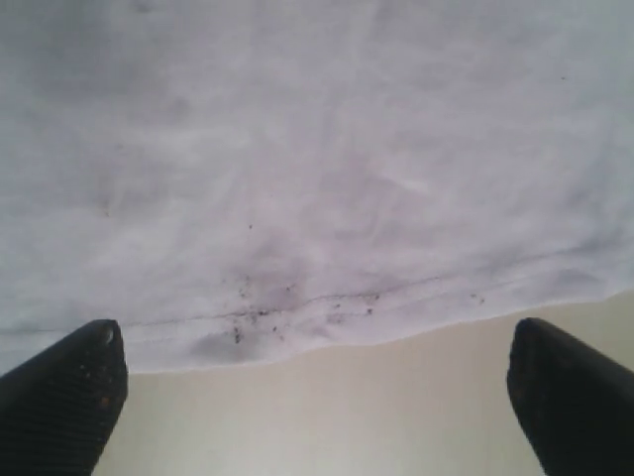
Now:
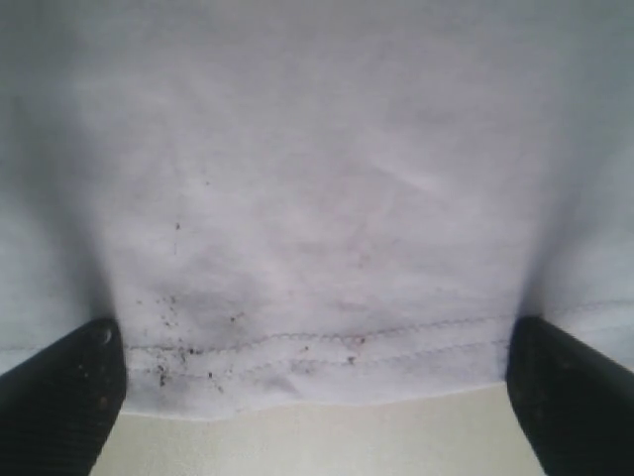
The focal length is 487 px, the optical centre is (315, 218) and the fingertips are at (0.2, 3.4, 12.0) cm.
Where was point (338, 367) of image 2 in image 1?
[360, 317]
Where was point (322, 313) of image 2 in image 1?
[349, 280]
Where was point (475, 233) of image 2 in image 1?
[450, 217]
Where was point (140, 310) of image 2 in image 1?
[224, 288]
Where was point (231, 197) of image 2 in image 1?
[286, 204]
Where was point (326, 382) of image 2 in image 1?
[352, 328]
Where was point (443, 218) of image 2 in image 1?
[429, 209]
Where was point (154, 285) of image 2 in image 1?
[233, 268]
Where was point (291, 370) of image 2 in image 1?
[327, 321]
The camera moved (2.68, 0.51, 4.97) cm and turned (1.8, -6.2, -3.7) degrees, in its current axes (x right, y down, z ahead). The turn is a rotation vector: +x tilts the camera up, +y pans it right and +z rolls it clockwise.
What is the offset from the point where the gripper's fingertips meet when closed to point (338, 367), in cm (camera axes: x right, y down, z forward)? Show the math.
Same point in image 1: (360, 317)
Lens distortion: small
With the camera's turn undone = (360, 317) rotated by (-1.8, 6.2, 3.7) degrees = (407, 339)
Parallax in x = 407 - 338 = 69 px
Pixels from centre = 407 - 315 = 92 px
Depth = (focal length * move right - pixels from centre * move ahead) / parallax = (487 * 2.68 - 92 * 4.97) / 69 = (1305.16 - 457.24) / 69 = 847.92 / 69 = 12.3 cm
Right of the camera = (x - centre x) * depth / focal length = (338 - 315) * 12.3 / 487 = 0.6 cm
Down from the camera = (y - centre y) * depth / focal length = (367 - 218) * 12.3 / 487 = 3.8 cm
From the fingertips = (right, down, depth) - fingertips = (0.6, 3.8, 12.3) - (0.2, 3.4, 12.0) = (0.4, 0.4, 0.3) cm
Would closing now pinch that exact spot? yes
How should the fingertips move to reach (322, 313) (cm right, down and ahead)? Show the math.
Same point in image 1: (349, 280)
Lens distortion: small
With the camera's turn undone = (349, 280) rotated by (-1.8, 6.2, 3.7) degrees = (398, 300)
Parallax in x = 398 - 322 = 76 px
Pixels from centre = 398 - 315 = 83 px
Depth = (focal length * move right - pixels from centre * move ahead) / parallax = (487 * 2.68 - 83 * 4.97) / 76 = (1305.16 - 412.51) / 76 = 892.65 / 76 = 11.7 cm
Right of the camera = (x - centre x) * depth / focal length = (322 - 315) * 11.7 / 487 = 0.2 cm
Down from the camera = (y - centre y) * depth / focal length = (313 - 218) * 11.7 / 487 = 2.3 cm
From the fingertips = (right, down, depth) - fingertips = (0.2, 2.3, 11.7) - (0.2, 3.4, 12.0) = (0.0, -1.1, -0.3) cm
Would closing now pinch that exact spot? maybe
